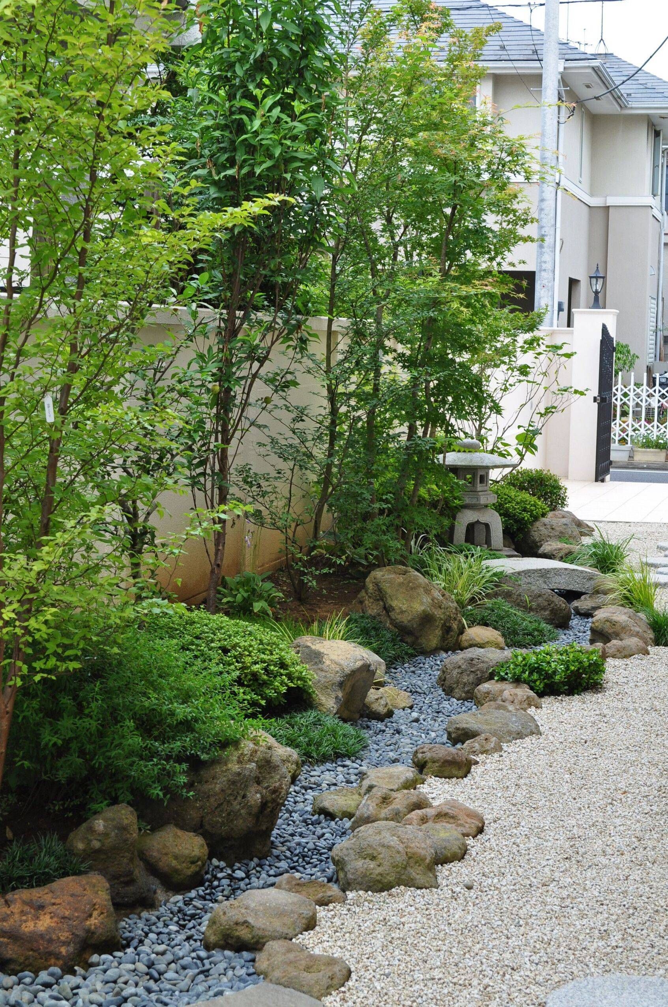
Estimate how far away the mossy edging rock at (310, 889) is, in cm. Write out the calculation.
Edges: (279, 877), (343, 902)
Physical span ≈ 21.7 cm
Span in pixels = sqrt((343 - 279)^2 + (902 - 877)^2) = 69 px
Focal length ≈ 980 px
Distance from the camera = focal length * physical span / span in pixels = 980 * 21.7 / 69 = 308.2 cm
